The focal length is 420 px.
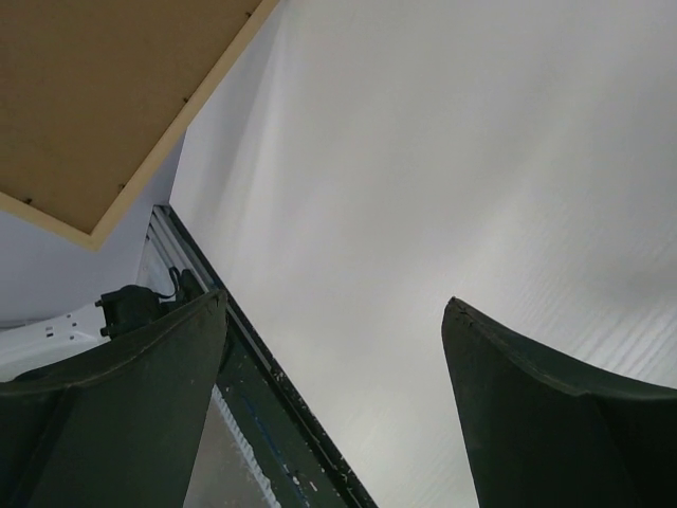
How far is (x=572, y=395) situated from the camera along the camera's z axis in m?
0.065

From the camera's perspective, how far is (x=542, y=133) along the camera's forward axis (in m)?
0.293

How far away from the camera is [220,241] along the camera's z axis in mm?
647

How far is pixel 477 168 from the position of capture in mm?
329

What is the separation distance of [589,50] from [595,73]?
0.017 meters

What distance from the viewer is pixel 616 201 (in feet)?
0.852

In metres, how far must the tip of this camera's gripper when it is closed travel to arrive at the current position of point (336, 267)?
0.299

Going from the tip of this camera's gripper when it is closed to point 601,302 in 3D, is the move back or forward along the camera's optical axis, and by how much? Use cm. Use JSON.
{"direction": "forward", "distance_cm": 11.6}

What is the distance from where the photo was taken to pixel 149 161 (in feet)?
1.534

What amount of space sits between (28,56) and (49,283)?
0.569 metres

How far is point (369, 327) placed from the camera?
413 millimetres

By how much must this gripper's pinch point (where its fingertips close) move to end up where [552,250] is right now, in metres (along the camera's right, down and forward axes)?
(0.151, -0.020, 0.138)

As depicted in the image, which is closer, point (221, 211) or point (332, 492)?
point (332, 492)

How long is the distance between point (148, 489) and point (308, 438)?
1.410 ft

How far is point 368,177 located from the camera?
1.357ft

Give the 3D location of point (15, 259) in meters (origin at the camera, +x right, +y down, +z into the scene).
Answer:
(-0.592, 0.011, 0.747)

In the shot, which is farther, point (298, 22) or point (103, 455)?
point (298, 22)

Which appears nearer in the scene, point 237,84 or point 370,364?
point 370,364

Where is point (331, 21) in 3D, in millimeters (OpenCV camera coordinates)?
(-9, -257, 455)

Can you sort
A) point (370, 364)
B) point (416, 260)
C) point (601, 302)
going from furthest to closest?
point (370, 364), point (416, 260), point (601, 302)

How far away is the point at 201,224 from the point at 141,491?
25.51 inches

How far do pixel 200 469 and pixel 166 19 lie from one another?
65.9 cm

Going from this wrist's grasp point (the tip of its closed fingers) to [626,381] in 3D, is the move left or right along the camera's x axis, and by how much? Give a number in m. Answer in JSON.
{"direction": "right", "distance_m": 0.056}

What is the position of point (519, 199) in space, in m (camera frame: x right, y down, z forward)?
(0.132, -0.040, 0.304)

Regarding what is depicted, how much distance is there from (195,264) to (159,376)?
64.9cm

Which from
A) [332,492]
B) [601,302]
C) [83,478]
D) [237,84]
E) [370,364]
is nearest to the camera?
[83,478]

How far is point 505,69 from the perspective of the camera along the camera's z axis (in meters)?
0.313
